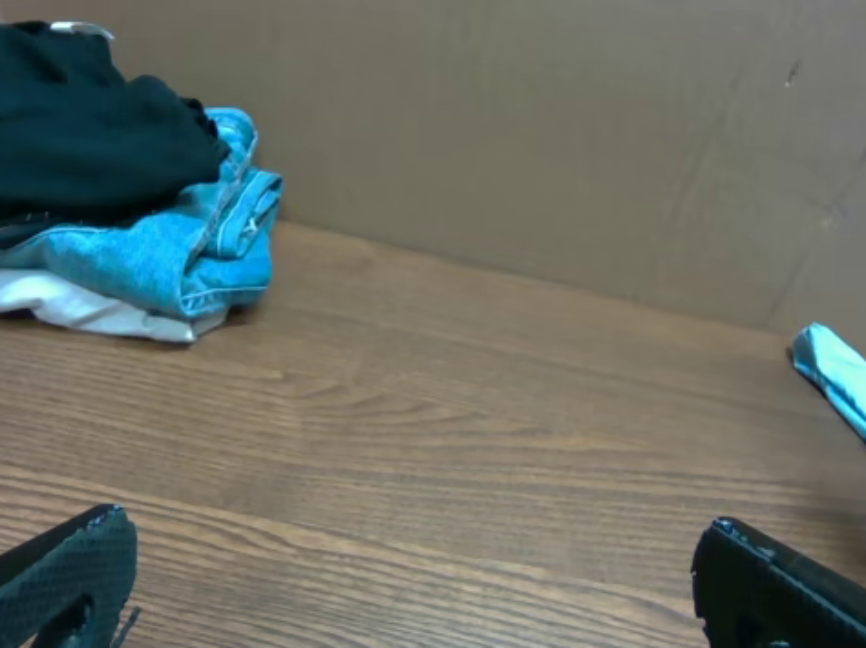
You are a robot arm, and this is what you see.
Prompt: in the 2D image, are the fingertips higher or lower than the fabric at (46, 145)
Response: lower

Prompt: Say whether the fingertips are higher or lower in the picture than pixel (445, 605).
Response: higher

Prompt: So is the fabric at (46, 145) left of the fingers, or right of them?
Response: left

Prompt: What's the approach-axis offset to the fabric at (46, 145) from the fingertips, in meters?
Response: 0.290 meters

